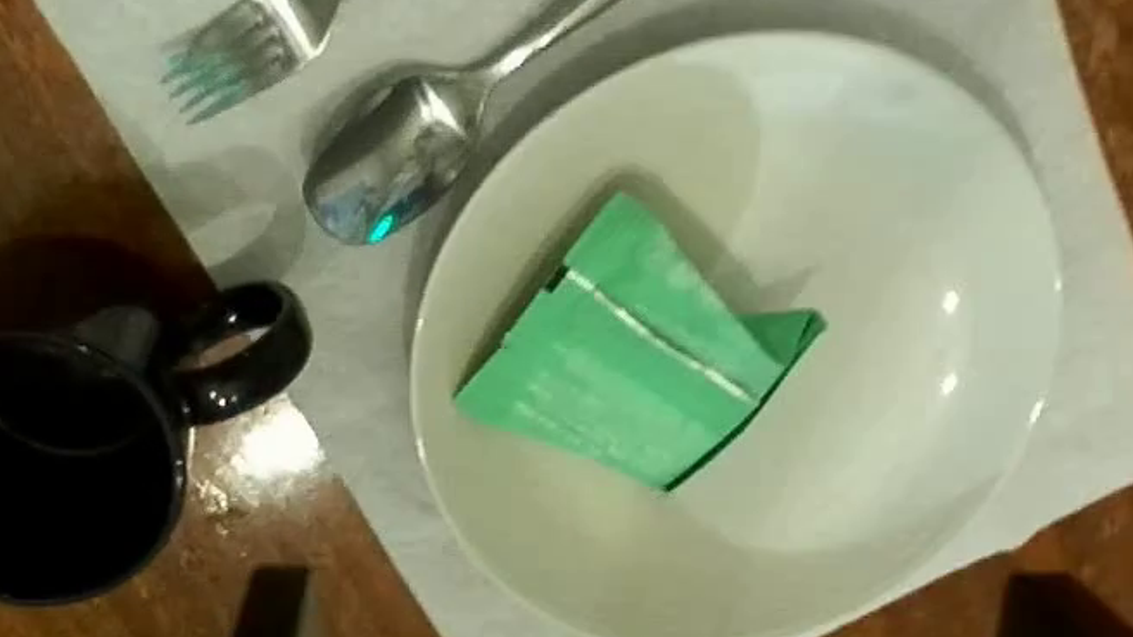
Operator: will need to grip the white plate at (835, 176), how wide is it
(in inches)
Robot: 8.5 in
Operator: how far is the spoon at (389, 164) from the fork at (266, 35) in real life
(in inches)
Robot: 2.1 in
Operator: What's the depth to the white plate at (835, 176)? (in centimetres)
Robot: 41.4 cm
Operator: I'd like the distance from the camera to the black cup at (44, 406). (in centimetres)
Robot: 41.9 cm
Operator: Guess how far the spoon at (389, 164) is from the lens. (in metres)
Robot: 0.382 m
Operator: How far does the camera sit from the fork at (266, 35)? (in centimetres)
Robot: 37.9 cm
